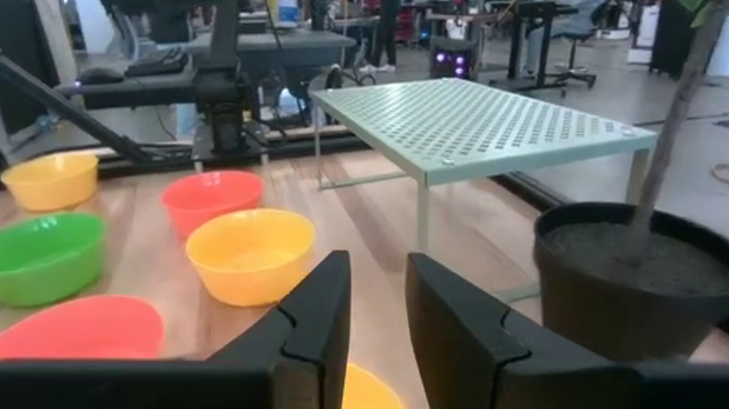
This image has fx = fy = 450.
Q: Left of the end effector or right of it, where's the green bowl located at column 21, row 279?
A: left
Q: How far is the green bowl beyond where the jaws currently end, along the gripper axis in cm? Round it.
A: about 24 centimetres
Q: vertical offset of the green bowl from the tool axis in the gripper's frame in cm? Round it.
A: down 15 centimetres
